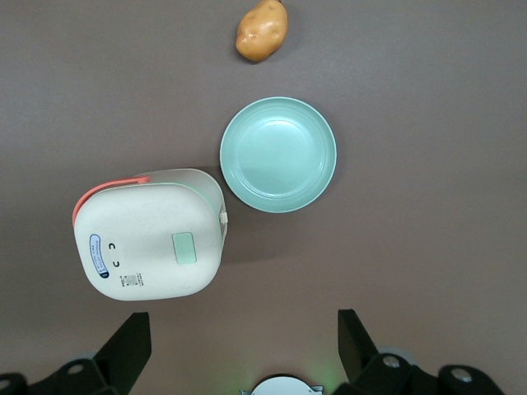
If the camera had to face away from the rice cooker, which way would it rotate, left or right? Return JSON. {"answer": "right"}
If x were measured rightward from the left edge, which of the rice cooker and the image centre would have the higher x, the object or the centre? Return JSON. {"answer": "the centre"}
